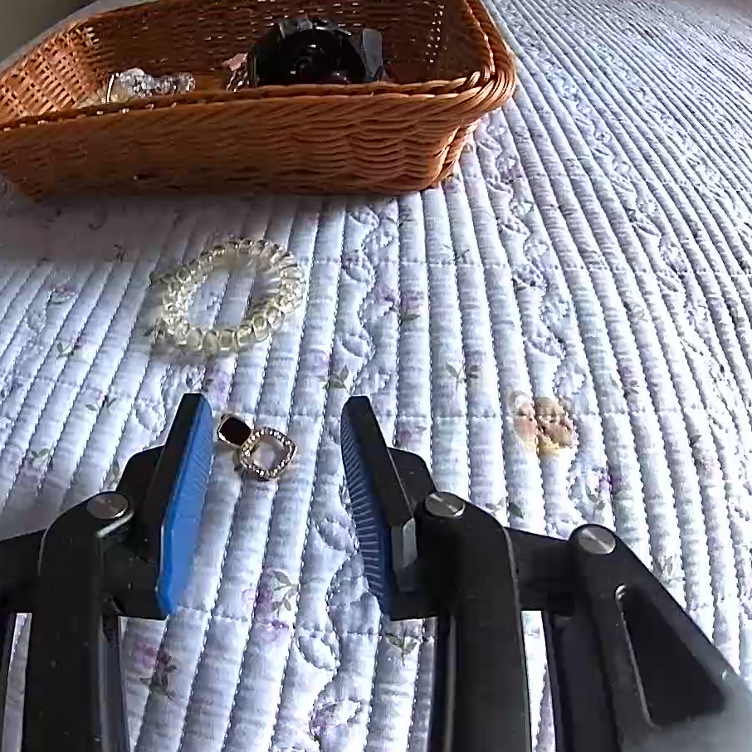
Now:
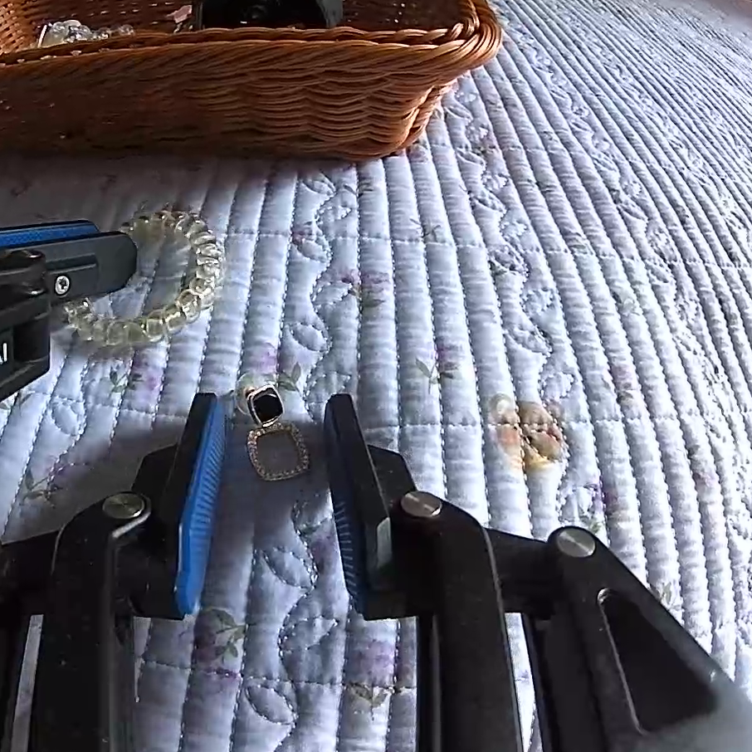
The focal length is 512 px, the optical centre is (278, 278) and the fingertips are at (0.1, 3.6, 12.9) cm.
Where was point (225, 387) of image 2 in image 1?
[284, 387]
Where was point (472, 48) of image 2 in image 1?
[488, 94]
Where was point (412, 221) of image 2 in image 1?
[445, 246]
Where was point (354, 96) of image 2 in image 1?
[391, 140]
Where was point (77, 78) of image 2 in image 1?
[151, 130]
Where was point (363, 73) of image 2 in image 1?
[396, 121]
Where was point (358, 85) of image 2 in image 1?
[393, 130]
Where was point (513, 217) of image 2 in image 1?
[535, 239]
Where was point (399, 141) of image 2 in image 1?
[434, 176]
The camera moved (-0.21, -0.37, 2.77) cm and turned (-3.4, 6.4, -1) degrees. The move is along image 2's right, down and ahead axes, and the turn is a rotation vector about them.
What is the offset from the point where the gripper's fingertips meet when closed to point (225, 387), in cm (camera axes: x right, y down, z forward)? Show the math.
In image 1: (284, 387)
Lens distortion: small
Corrected for the turn = (284, 387) rotated by (3.4, -6.4, 1) degrees = (225, 356)
Shift in y = 356 - 387 = -31 px
Pixels from centre = 356 - 278 = 78 px
Depth = (focal length · move down - pixels from centre · move ahead) / shift = (512 · (-0.37) - 78 · 2.77) / (-31) = (-189.44 - 216.06) / (-31) = -405.5 / (-31) = 13.1 cm
Right of the camera = (x - centre x) · depth / focal length = (225 - 278) · 13.1 / 512 = -1.4 cm
Down from the camera = (y - centre y) · depth / focal length = (387 - 278) · 13.1 / 512 = 2.8 cm
From the fingertips = (right, down, depth) - fingertips = (-1.4, 2.8, 13.1) - (0.1, 3.6, 12.9) = (-1.5, -0.8, 0.2) cm
Is that point where the fingertips would close? yes
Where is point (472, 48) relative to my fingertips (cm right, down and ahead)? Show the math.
In image 1: (488, 94)
Lens distortion: noticeable, but triangulation still works here
Corrected for the turn = (488, 94) rotated by (3.4, -6.4, 1) degrees = (431, 70)
Shift in x = 431 - 472 = -41 px
Pixels from centre = 431 - 278 = 153 px
Depth = (focal length · move right - pixels from centre · move ahead) / shift = (512 · (-0.21) - 153 · 2.77) / (-41) = (-107.52 - 423.81) / (-41) = -531.33 / (-41) = 13.0 cm
Right of the camera ≈ 5.6 cm
Down from the camera ≈ -6.7 cm
From the fingertips = (right, down, depth) - fingertips = (5.6, -6.7, 13.0) - (0.1, 3.6, 12.9) = (5.5, -10.3, 0.1) cm
Is that point where the fingertips would close? no
